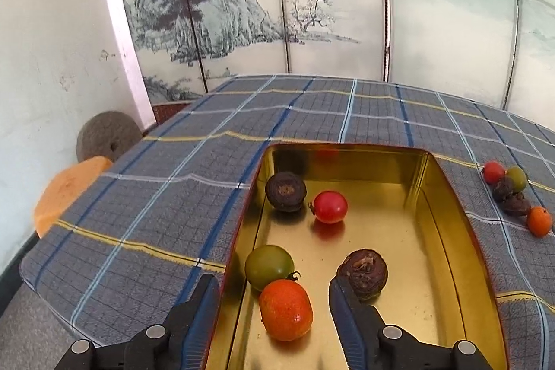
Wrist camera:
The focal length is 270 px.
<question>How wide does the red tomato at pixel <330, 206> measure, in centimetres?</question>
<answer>From the image, the width of the red tomato at pixel <330, 206> is estimated at 3.1 centimetres.</answer>
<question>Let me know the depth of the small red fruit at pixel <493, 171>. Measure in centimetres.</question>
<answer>The small red fruit at pixel <493, 171> is at a depth of 25.1 centimetres.</answer>
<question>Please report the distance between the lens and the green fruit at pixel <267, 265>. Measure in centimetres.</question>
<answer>The camera sees the green fruit at pixel <267, 265> at a depth of 18.2 centimetres.</answer>
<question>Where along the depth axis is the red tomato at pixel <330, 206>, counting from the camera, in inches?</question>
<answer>The red tomato at pixel <330, 206> is at a depth of 9.1 inches.</answer>
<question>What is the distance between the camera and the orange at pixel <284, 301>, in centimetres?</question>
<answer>The orange at pixel <284, 301> appears at a camera distance of 15.4 centimetres.</answer>
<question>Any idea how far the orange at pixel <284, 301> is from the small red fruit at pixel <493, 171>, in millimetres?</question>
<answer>distance from the orange at pixel <284, 301> to the small red fruit at pixel <493, 171> is roughly 311 millimetres</answer>
